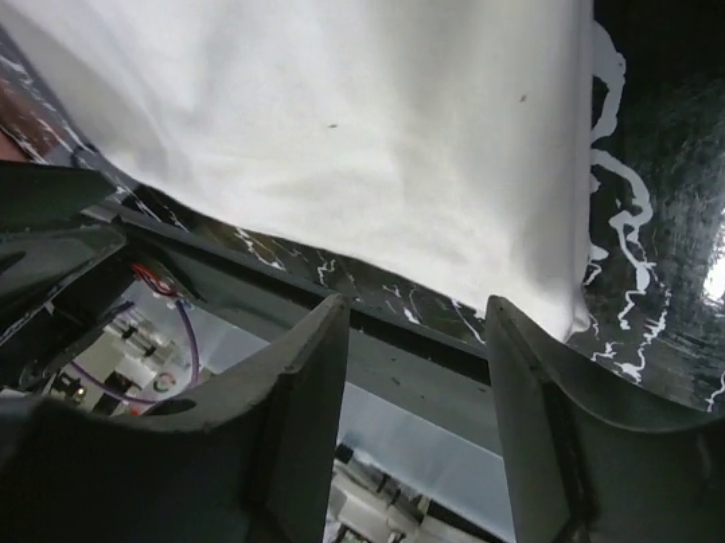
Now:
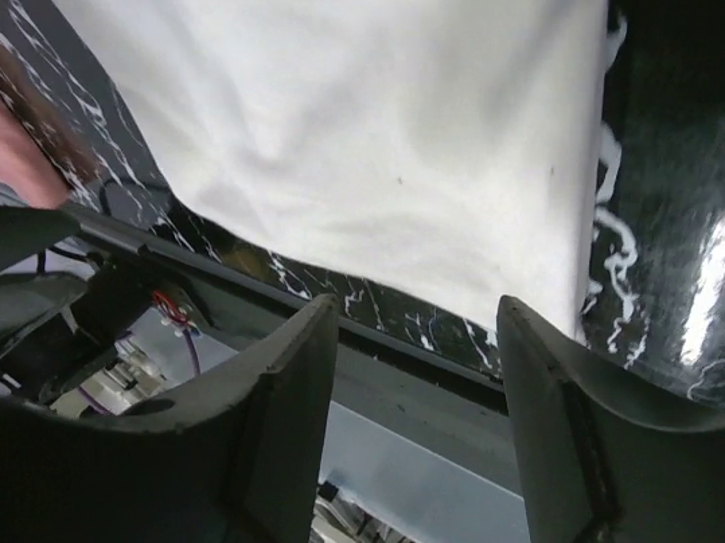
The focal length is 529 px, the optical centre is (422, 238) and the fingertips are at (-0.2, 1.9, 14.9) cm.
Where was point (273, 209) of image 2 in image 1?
[210, 173]
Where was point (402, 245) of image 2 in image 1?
[357, 210]
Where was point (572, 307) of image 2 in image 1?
[567, 284]
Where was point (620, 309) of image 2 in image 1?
[633, 278]
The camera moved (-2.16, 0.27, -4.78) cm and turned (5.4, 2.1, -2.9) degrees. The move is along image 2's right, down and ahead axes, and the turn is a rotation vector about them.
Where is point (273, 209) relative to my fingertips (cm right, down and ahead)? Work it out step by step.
Match in image 1: (210, 173)
Lens distortion: small
Without the rotation = (210, 173) rotated by (-5.4, -2.1, 2.9) degrees = (191, 211)
Shift in x = 191 - 273 = -82 px
Pixels from centre = 191 - 422 = -231 px
Depth = (focal length * move right - pixels from centre * move ahead) / shift = (529 * (-2.16) - (-231) * (-4.78)) / (-82) = (-1142.64 - 1104.18) / (-82) = -2246.82 / (-82) = 27.4 cm
Right of the camera = (x - centre x) * depth / focal length = (273 - 422) * 27.4 / 529 = -7.7 cm
Down from the camera = (y - centre y) * depth / focal length = (209 - 238) * 27.4 / 529 = -1.5 cm
From the fingertips = (right, down, depth) - fingertips = (-7.7, -1.5, 27.4) - (-0.2, 1.9, 14.9) = (-7.5, -3.4, 12.5) cm
Between the fingers? no
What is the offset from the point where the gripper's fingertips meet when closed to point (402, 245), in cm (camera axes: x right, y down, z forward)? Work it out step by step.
Match in image 1: (357, 210)
Lens distortion: small
Without the rotation = (357, 210) rotated by (-5.4, -2.1, 2.9) degrees = (338, 256)
Shift in x = 338 - 402 = -64 px
Pixels from centre = 338 - 422 = -84 px
Depth = (focal length * move right - pixels from centre * move ahead) / shift = (529 * (-2.16) - (-84) * (-4.78)) / (-64) = (-1142.64 - 401.52) / (-64) = -1544.16 / (-64) = 24.1 cm
Right of the camera = (x - centre x) * depth / focal length = (402 - 422) * 24.1 / 529 = -0.9 cm
Down from the camera = (y - centre y) * depth / focal length = (245 - 238) * 24.1 / 529 = 0.3 cm
From the fingertips = (right, down, depth) - fingertips = (-0.9, 0.3, 24.1) - (-0.2, 1.9, 14.9) = (-0.7, -1.6, 9.2) cm
Between the fingers? no
